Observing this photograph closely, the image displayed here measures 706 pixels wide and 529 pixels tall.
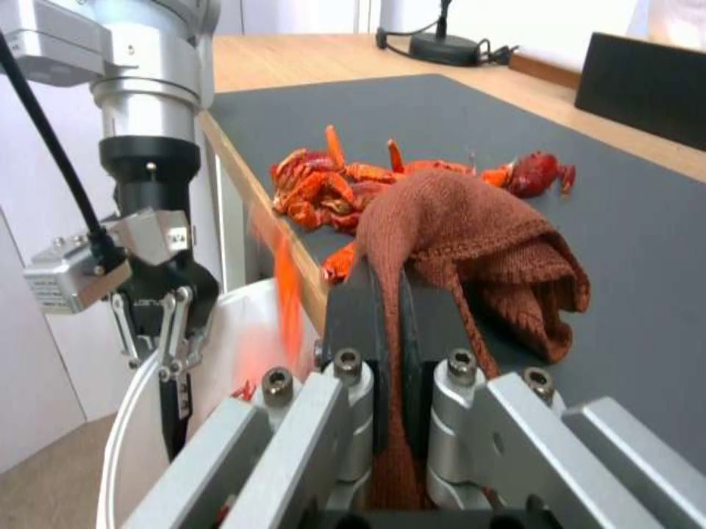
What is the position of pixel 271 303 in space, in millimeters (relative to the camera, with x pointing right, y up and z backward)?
(-73, -24, -329)

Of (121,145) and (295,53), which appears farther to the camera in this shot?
(295,53)

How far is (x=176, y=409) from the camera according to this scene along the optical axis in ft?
0.854

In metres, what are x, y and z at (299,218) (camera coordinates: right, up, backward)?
(-0.034, 0.025, -0.238)

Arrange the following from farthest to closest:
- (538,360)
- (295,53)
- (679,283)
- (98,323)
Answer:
(98,323), (295,53), (679,283), (538,360)

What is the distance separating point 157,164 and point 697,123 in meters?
0.603

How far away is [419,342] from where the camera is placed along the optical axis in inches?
3.45

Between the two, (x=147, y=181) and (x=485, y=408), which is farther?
(x=147, y=181)

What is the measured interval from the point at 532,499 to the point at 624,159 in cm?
44.8

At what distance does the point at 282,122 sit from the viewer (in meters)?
0.393

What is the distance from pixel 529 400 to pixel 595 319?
0.561 feet

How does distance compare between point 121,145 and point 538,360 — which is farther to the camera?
point 121,145

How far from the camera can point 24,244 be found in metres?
0.807

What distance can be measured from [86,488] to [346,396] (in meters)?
1.189

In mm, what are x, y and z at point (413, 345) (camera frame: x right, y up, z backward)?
(16, -14, -90)

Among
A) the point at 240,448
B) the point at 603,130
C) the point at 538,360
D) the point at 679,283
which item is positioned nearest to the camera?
the point at 240,448

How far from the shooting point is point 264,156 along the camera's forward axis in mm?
323

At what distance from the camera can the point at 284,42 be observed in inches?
29.50

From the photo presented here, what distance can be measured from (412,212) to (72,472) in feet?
4.021

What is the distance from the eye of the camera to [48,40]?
0.656 feet

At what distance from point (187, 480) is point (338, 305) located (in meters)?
0.051

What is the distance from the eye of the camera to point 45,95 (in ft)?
2.379

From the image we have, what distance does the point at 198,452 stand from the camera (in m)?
0.066
